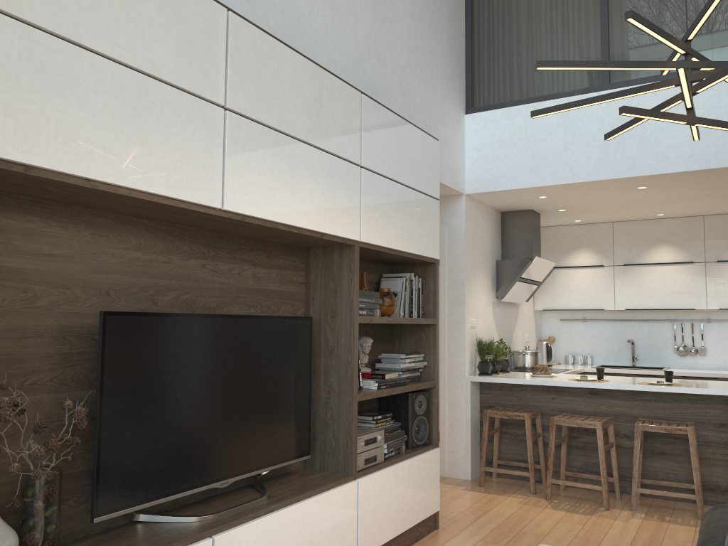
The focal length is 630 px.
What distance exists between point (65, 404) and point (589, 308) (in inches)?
232

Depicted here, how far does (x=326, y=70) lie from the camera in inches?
119

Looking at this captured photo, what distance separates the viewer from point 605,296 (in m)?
6.75

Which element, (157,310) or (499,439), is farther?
(499,439)

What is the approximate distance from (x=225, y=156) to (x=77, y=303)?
0.75m

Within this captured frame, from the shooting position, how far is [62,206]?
216cm

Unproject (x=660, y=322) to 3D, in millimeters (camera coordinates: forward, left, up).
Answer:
(6751, -3171, -529)

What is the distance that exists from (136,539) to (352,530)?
1202mm

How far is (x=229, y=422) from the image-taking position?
263 cm

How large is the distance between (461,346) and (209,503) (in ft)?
10.2

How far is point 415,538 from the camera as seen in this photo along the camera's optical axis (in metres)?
3.69

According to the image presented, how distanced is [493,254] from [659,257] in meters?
1.88

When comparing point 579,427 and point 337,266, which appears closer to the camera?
point 337,266

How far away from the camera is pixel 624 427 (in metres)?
4.84

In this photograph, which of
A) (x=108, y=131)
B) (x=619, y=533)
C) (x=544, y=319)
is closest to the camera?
(x=108, y=131)

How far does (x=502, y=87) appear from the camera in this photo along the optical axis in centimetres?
538

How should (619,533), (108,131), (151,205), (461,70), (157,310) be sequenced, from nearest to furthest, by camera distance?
1. (108,131)
2. (151,205)
3. (157,310)
4. (619,533)
5. (461,70)

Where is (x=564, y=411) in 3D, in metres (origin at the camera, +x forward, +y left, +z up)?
(5.08, -1.61, -1.12)

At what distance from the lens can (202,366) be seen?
2505mm

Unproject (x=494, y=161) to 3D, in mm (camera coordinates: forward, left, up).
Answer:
(5311, -1099, 937)

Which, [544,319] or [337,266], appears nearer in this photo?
[337,266]

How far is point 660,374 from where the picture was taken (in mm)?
6172

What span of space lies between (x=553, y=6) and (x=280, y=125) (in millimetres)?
3540
